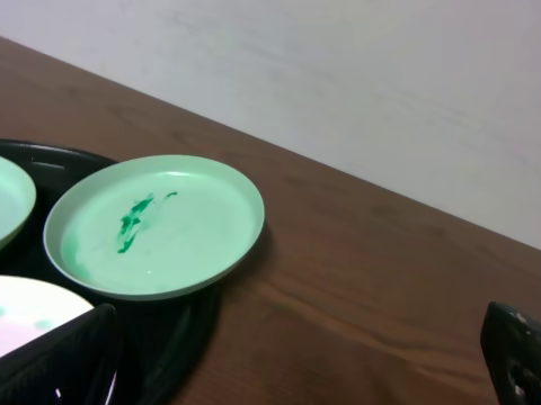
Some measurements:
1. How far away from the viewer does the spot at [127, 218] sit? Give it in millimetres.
350 millimetres
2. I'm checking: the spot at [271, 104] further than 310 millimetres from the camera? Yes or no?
yes
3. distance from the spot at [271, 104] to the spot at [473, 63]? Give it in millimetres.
308 millimetres
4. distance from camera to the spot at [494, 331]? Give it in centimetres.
8.7 centimetres
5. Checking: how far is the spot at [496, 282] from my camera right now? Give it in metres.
0.447 metres
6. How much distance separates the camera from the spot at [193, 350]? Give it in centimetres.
27.1 centimetres
